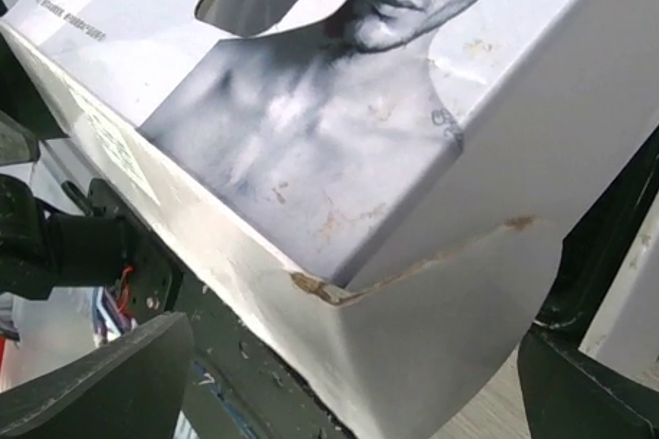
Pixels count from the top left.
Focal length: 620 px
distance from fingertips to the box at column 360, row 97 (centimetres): 6
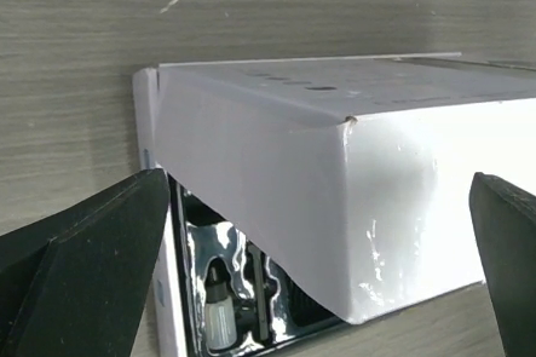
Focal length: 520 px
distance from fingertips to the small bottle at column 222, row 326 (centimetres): 24
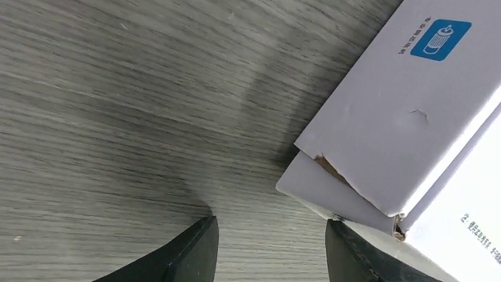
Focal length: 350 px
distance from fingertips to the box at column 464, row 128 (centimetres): 8
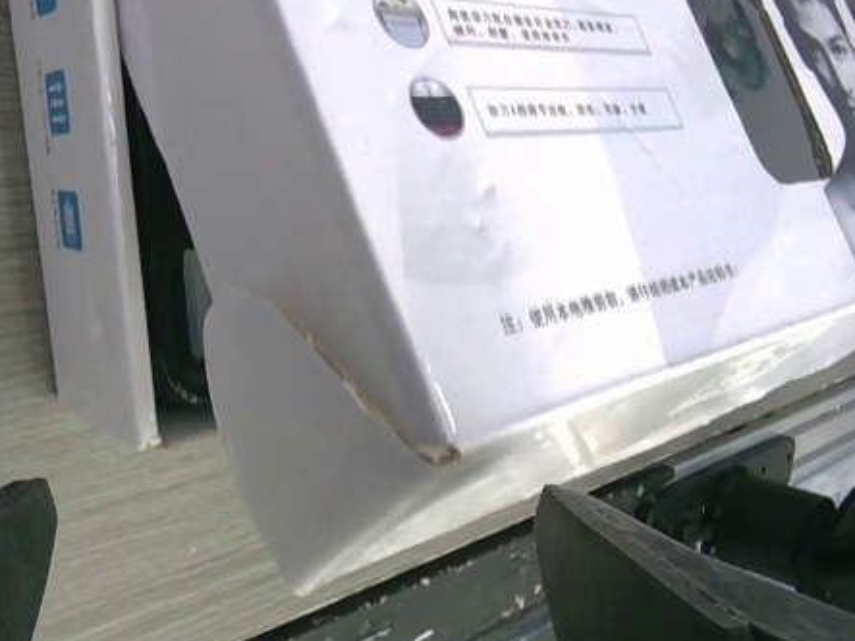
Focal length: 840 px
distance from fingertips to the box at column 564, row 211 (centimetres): 8
